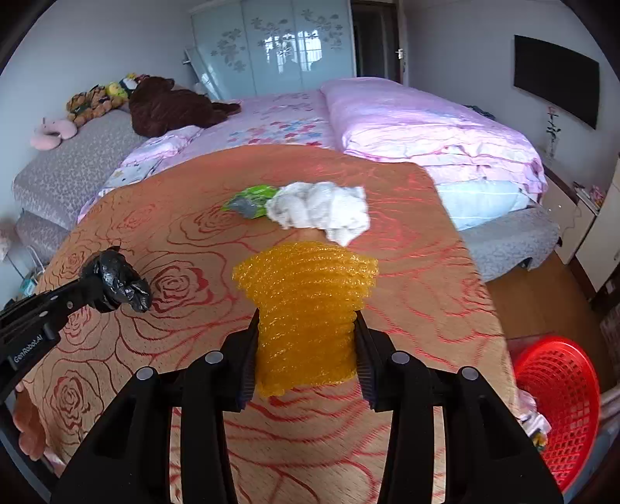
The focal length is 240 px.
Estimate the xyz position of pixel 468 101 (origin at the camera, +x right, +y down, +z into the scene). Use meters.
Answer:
(1.798, -1.721, 1.795)

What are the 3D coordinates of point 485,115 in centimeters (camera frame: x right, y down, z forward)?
(163.1, -128.3, 144.5)

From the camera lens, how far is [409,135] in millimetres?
539

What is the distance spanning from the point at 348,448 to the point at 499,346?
0.124 metres

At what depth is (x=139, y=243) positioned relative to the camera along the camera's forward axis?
0.232 metres

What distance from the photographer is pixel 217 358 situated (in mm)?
73

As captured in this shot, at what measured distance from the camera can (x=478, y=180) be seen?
0.581 m

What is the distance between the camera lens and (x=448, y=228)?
0.210 metres

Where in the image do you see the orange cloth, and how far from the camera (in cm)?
[407,271], 17.8 cm

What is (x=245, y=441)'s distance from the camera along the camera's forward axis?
102 mm

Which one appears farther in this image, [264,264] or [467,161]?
[467,161]

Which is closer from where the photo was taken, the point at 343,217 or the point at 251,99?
the point at 343,217

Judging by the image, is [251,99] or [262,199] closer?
[262,199]

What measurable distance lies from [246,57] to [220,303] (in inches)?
145.47

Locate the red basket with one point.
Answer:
[558, 411]

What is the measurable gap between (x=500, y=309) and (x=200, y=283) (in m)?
1.027

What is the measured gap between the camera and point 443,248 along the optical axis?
19.0 cm

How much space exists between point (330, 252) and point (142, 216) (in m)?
0.294

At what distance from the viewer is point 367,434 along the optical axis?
0.333 feet
